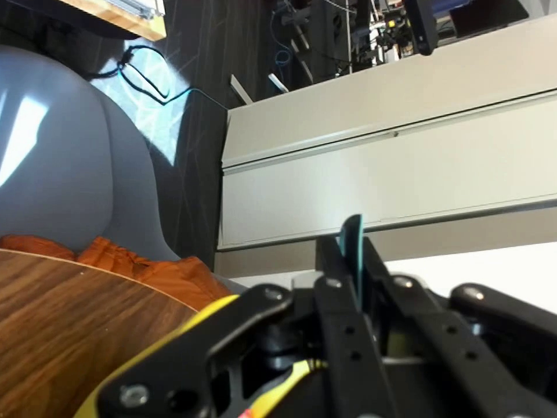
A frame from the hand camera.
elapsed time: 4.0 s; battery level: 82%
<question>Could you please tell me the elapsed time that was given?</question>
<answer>4.0 s</answer>
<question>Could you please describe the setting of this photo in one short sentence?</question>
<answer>It is an indoor room with a dark floor, a grey chair and a wood-grain surface.</answer>
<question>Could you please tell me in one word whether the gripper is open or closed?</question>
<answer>Closed</answer>
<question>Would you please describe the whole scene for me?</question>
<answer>A black gripper with some yellow parts reaches into view from the bottom of the photo, with a thin teal piece between its fingers. To the left are a grey chair, some orange-brown fabric and a rounded wood-grain surface, with a black cable nearby and sunlight on the dark floor. Long pale panels run across the right side, and there is cluttered equipment at the top.</answer>
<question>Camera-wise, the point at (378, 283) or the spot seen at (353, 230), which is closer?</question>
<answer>the point at (378, 283)</answer>
